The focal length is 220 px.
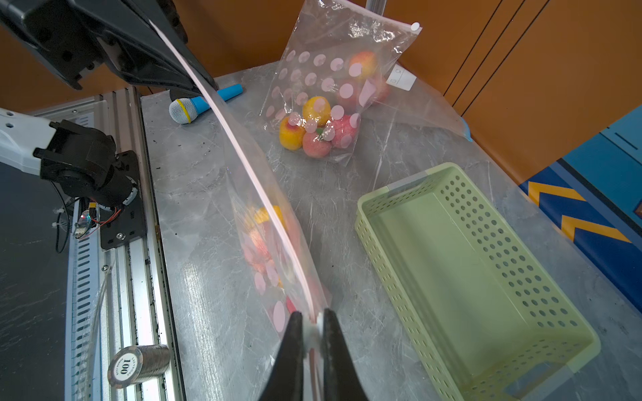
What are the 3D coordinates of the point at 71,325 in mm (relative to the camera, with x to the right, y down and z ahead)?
(-372, 187, 346)

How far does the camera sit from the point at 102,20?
0.134 metres

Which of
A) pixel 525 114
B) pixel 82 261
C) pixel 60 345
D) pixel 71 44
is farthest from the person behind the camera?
pixel 525 114

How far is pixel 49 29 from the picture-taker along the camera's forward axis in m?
0.132

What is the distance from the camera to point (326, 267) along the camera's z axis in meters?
0.398

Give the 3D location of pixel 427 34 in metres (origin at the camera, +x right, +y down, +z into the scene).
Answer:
(0.300, -0.397, 0.593)

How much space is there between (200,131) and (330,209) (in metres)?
0.352

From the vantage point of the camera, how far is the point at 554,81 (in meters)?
0.405

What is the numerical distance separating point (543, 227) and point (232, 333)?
0.612 meters

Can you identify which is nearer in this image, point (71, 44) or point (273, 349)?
point (71, 44)

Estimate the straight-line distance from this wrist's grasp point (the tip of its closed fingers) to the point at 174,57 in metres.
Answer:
0.177

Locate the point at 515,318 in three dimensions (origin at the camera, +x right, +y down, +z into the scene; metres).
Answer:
(0.330, 0.188, 0.368)

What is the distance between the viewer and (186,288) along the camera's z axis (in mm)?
376

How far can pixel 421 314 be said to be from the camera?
1.208 feet

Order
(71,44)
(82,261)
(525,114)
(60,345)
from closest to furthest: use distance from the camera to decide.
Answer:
1. (71,44)
2. (60,345)
3. (82,261)
4. (525,114)

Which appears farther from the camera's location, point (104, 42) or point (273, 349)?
point (273, 349)

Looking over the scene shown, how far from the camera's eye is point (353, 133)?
0.443 meters

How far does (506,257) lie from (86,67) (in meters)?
0.556

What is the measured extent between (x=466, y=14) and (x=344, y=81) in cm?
33.1

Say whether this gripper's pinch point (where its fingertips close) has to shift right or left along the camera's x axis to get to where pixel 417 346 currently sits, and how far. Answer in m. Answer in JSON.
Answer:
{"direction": "right", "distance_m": 0.151}

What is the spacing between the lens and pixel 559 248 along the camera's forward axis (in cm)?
43.1

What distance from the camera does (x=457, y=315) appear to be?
1.208 ft

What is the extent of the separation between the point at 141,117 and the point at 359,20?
548 millimetres

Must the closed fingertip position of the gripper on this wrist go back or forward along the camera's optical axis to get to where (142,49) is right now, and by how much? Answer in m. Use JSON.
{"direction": "forward", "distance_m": 0.053}

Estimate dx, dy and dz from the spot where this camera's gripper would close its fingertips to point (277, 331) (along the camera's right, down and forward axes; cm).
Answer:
(-5.7, 14.5, 25.1)

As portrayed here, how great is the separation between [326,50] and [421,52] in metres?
0.338

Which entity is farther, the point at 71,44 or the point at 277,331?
the point at 277,331
